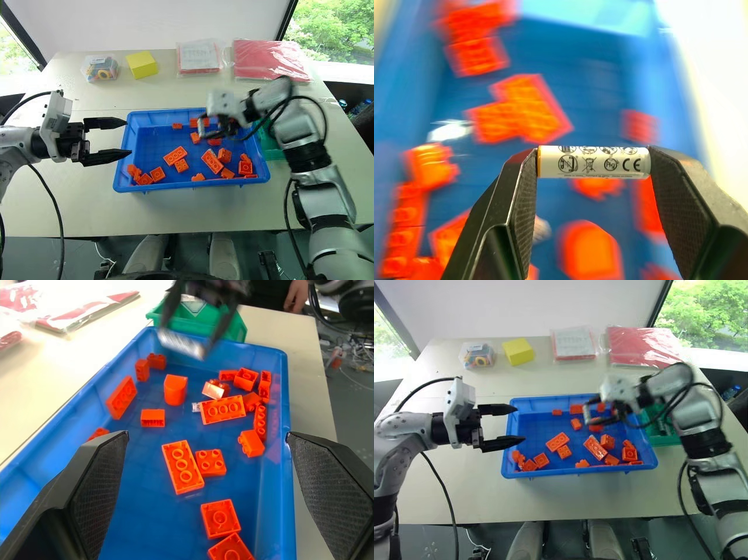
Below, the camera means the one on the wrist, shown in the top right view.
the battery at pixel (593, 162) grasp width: 1.3 centimetres
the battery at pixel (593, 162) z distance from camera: 9.5 centimetres
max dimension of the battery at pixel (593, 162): 4.8 centimetres
